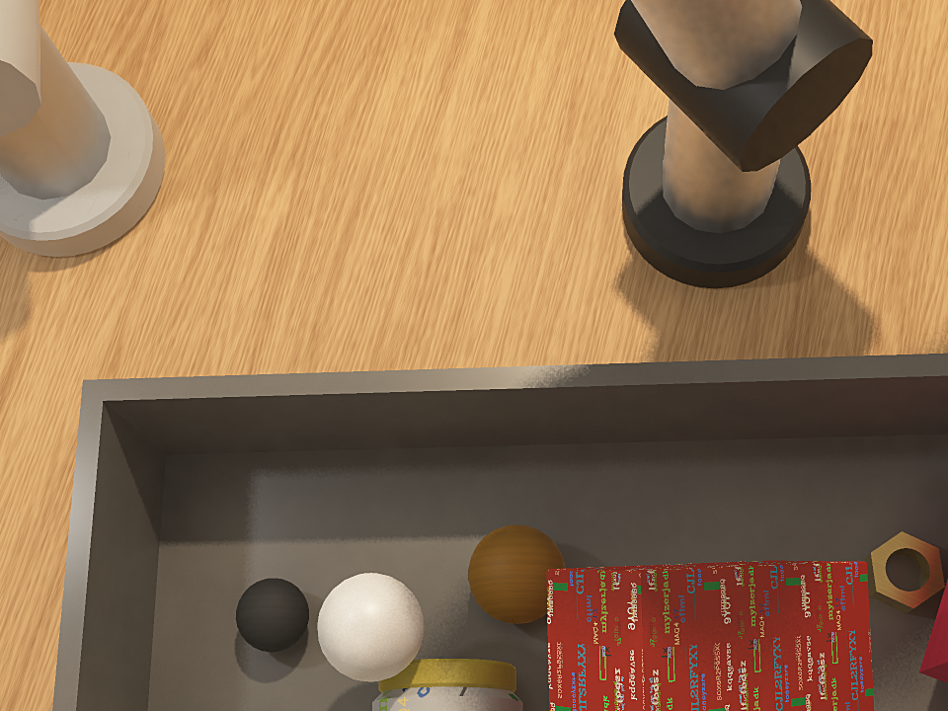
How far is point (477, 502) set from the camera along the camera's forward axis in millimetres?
848

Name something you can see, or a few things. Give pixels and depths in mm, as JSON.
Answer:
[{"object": "ball", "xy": [272, 614], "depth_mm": 794}, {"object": "jar", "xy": [450, 686], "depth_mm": 737}]

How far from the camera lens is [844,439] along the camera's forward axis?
84.1cm

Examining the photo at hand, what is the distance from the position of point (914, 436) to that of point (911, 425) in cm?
2.3

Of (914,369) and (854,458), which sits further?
(854,458)

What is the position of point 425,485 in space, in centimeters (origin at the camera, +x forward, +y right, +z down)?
(85.4, -3.0, 8.0)

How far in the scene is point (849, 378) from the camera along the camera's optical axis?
28.83 inches

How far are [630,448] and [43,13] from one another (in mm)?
526

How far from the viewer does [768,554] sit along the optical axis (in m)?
0.822

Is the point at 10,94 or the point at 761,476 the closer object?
the point at 10,94

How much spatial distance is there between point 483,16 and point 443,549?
37.5 centimetres

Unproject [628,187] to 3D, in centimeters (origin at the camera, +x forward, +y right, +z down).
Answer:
(87.3, 9.7, -10.6)

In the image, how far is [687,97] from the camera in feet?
2.297

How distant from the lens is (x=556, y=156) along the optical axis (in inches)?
36.31

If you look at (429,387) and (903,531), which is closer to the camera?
(429,387)

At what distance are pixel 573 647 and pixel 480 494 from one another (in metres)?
0.244

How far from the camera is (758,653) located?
62.1 centimetres

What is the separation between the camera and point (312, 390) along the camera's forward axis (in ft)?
2.482
